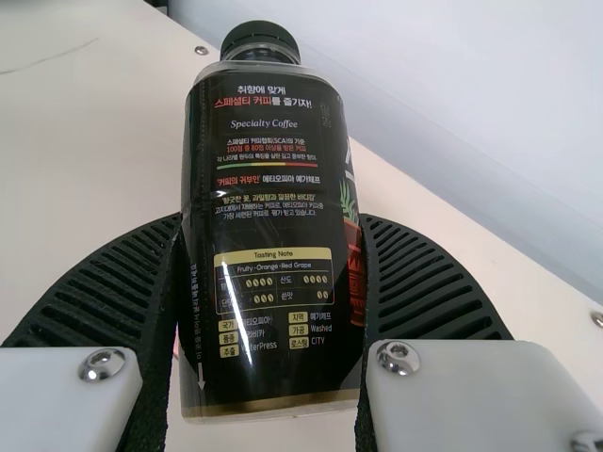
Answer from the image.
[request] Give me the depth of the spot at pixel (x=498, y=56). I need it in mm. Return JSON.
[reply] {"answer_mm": 300}
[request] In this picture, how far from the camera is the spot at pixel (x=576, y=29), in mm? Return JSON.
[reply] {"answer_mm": 265}
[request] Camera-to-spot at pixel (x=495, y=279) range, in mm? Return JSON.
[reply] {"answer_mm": 295}
